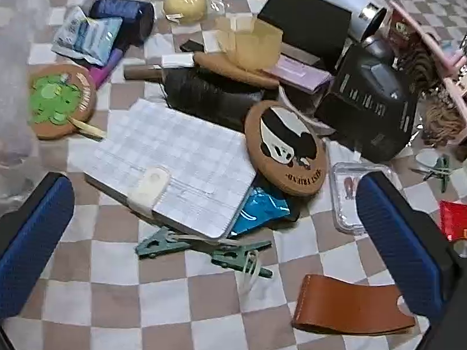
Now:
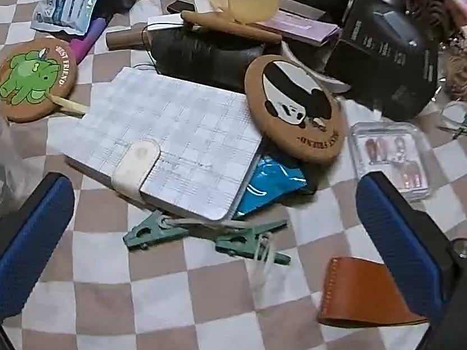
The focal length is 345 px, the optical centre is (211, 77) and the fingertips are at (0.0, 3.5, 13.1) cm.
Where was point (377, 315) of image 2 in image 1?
[342, 324]
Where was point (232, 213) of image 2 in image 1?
[227, 233]
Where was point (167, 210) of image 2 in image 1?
[174, 227]
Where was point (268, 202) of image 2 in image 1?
[257, 225]
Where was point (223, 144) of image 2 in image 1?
[224, 175]
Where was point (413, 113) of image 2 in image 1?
[389, 156]
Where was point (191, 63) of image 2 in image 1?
[200, 101]
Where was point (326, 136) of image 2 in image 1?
[310, 174]
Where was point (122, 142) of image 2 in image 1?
[137, 167]
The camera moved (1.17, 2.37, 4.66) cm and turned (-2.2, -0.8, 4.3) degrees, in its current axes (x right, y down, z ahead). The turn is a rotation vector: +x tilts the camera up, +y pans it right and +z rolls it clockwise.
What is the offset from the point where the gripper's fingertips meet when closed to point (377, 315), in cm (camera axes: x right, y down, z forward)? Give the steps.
Same point in image 1: (342, 324)
Lens distortion: too large to triangulate
Depth: about 16.8 cm
Right of the camera: about 10.9 cm
Down from the camera: about 15.7 cm
From the fingertips = (right, down, depth) - fingertips = (10.9, 15.7, 16.8) - (0.0, 3.5, 13.1) = (10.9, 12.2, 3.7) cm
Between the fingers? no
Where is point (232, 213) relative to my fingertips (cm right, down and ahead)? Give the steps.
Same point in image 1: (227, 233)
Lens distortion: too large to triangulate
Depth: about 21.1 cm
Right of the camera: about 1.3 cm
Down from the camera: about 8.8 cm
From the fingertips = (right, down, depth) - fingertips = (1.3, 8.8, 21.1) - (0.0, 3.5, 13.1) = (1.3, 5.3, 8.0) cm
Between the fingers? no
